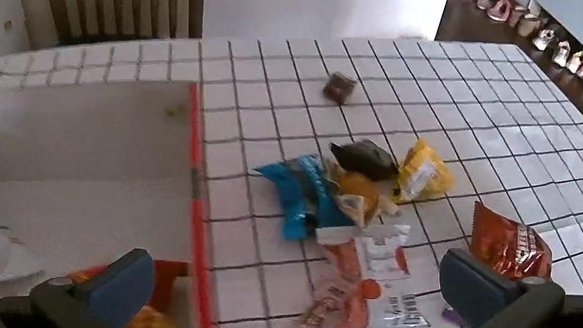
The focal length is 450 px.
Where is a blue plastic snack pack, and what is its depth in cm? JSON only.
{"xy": [301, 183], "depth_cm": 35.6}
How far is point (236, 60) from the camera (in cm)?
51.7
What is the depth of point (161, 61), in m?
0.499
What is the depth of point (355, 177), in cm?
35.5
